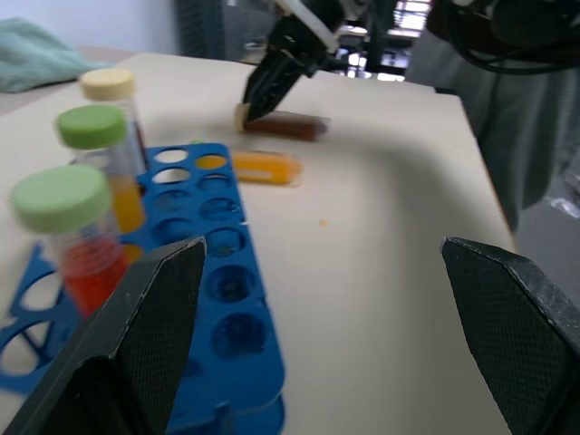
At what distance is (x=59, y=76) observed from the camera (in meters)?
0.567

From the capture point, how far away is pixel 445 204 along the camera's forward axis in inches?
13.58

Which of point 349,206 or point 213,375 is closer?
point 213,375

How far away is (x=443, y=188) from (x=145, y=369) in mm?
358

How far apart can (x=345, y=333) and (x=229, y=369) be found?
9.2 cm

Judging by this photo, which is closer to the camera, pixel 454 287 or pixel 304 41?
pixel 454 287

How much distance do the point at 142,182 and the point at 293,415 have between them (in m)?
0.198

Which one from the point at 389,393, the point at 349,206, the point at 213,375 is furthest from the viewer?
the point at 349,206

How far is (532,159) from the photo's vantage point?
2.596ft

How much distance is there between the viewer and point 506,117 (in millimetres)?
754

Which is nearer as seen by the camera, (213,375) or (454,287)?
(454,287)

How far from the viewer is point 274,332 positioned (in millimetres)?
177

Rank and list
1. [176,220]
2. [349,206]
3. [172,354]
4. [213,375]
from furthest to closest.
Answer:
[349,206], [176,220], [213,375], [172,354]

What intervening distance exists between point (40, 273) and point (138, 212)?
2.54 inches

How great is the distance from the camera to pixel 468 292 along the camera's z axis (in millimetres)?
87

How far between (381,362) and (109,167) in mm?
195

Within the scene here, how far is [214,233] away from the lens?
237 millimetres

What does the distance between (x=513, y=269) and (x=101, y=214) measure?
14.5 cm

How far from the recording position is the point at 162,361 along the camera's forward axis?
0.071m

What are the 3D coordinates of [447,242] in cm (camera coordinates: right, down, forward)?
(4.5, 0.6, 10.1)

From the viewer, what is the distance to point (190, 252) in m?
0.089

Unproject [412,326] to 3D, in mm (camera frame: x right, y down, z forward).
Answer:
(80, 70, 233)

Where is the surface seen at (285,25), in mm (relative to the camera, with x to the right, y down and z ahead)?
(-4, -186, 339)
